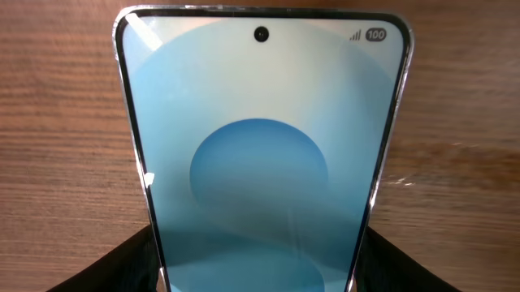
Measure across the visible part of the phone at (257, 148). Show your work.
Real size ≈ 7.1 cm
Endpoints: (135, 148), (386, 148)
Size in the image = 386 - 135 = 251 px
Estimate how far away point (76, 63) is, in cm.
8.2
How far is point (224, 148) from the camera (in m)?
0.07
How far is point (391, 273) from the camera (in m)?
0.07
